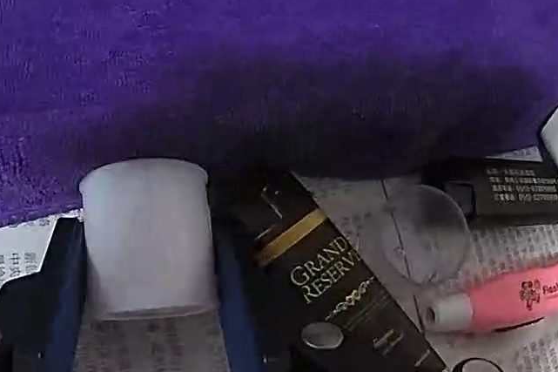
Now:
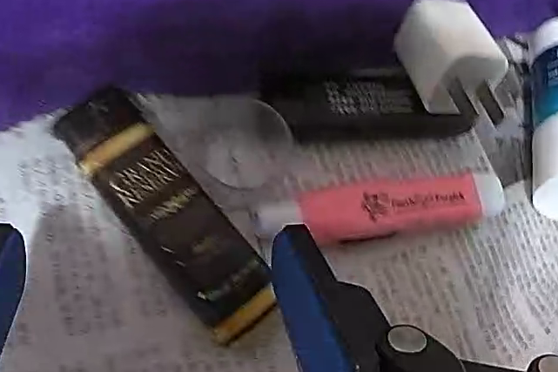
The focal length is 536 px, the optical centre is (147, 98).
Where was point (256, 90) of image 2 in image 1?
[416, 172]
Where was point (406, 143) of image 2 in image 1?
[551, 227]
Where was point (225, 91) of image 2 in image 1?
[395, 173]
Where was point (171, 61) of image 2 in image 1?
[363, 144]
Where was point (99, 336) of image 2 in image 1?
out of view
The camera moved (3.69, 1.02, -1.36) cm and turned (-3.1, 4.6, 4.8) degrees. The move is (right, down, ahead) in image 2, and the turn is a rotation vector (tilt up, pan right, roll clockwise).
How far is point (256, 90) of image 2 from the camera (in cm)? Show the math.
In image 1: (416, 172)
Lens distortion: too large to triangulate
Estimated depth ≈ 16.4 cm
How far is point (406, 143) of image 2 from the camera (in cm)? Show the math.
In image 1: (551, 227)
Lens distortion: too large to triangulate
Estimated depth ≈ 16.5 cm
